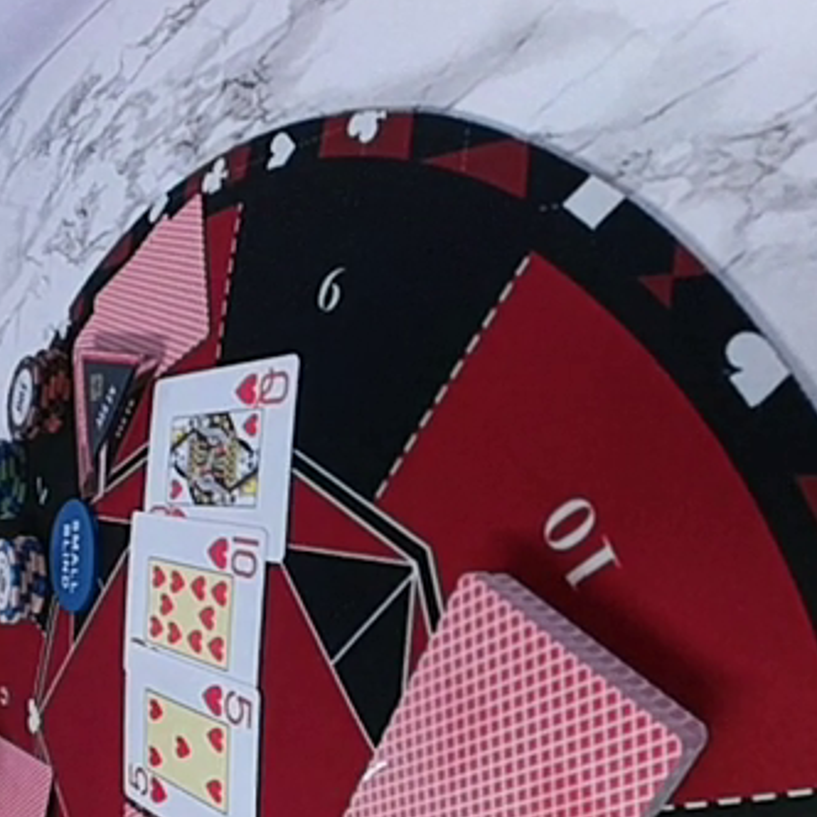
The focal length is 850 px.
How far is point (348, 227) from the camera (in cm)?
24.2
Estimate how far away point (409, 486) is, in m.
0.218
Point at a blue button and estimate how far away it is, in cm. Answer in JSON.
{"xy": [72, 542], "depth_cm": 33.4}
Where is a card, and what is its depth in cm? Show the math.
Pixel: (198, 572)
Edges: (191, 661), (201, 521)
Apparent span = √((201 - 191)² + (661 - 521)²) = 140 px
Actual span ≈ 4.8 cm
Depth = focal length × actual span / apparent span = 850 × 4.8 / 140 = 29.1 cm
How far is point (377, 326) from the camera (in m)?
0.231
